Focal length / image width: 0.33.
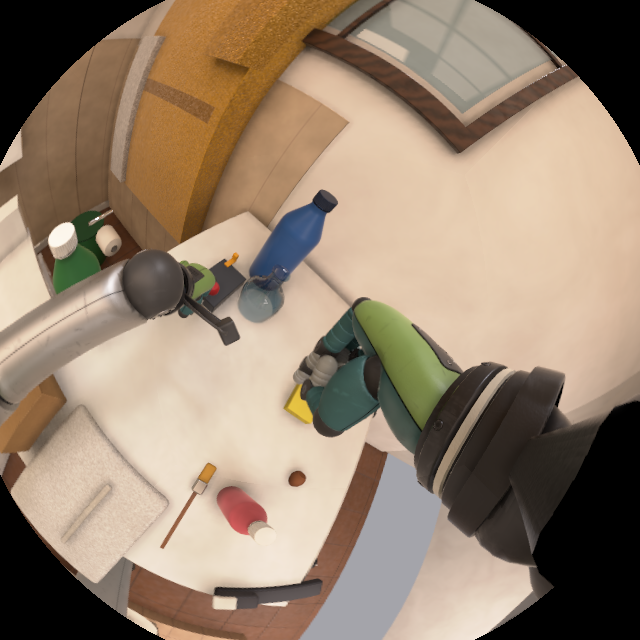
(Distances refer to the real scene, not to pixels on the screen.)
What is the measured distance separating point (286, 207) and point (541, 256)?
798 millimetres

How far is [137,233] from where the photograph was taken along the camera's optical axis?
3.320 feet

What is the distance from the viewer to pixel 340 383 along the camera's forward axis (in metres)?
0.10

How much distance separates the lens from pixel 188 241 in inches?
18.13

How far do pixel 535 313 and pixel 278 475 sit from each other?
2.893ft

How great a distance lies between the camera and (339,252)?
2.113ft

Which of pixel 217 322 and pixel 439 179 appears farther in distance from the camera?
pixel 439 179

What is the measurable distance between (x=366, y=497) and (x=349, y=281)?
1.76m

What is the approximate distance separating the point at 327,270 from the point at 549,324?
2.770ft

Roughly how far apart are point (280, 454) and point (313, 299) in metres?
0.44

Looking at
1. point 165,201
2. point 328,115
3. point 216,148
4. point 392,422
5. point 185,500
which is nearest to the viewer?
point 392,422

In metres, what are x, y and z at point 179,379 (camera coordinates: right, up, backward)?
(-0.267, -0.113, -0.336)

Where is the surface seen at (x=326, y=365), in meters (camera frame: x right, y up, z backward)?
(0.005, -0.032, -0.148)

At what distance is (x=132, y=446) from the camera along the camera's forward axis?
22.3 cm

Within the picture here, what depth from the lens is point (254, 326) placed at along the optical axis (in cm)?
49.0

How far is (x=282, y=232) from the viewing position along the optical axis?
16.35 inches

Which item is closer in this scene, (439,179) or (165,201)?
(439,179)

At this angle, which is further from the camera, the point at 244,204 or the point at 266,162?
the point at 244,204

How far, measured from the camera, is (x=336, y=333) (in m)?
0.15

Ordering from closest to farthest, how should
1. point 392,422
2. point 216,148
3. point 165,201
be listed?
point 392,422 < point 216,148 < point 165,201

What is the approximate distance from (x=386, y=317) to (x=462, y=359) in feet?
2.64

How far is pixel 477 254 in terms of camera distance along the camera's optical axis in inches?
18.24

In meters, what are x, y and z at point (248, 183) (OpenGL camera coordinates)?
(-0.236, 0.451, -0.582)
